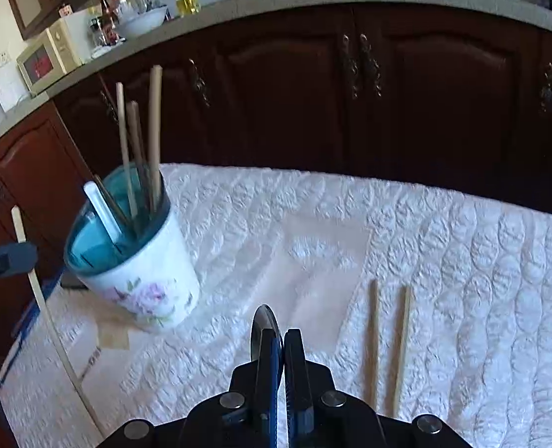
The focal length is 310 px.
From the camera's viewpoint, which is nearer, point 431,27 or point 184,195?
point 184,195

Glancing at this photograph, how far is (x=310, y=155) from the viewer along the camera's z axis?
2.620ft

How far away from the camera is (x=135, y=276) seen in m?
0.233

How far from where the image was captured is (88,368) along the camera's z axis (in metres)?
0.269

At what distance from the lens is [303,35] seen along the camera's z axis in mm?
577

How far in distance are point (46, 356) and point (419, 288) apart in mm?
451

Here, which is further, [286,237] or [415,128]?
[415,128]

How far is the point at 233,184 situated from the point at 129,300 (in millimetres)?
194

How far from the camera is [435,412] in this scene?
180mm

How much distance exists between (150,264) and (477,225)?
30.6 cm

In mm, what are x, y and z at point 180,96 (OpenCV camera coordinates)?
(-270, -372, 800)

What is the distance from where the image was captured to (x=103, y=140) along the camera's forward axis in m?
1.035

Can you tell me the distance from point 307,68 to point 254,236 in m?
0.472

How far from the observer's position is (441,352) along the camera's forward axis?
0.714ft

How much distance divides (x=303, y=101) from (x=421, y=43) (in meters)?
0.313

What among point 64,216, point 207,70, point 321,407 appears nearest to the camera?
point 321,407

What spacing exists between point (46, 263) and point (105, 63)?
0.867 meters

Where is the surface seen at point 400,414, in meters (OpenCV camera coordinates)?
(0.097, 0.143, 0.188)

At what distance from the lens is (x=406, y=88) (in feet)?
1.875

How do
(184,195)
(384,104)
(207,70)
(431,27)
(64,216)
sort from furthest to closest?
(64,216) > (207,70) > (384,104) > (431,27) > (184,195)

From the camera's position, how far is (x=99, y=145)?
106.8 cm

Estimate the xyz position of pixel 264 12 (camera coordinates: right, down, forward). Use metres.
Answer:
(-0.023, -0.468, 0.554)

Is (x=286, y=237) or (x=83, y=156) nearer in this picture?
(x=286, y=237)
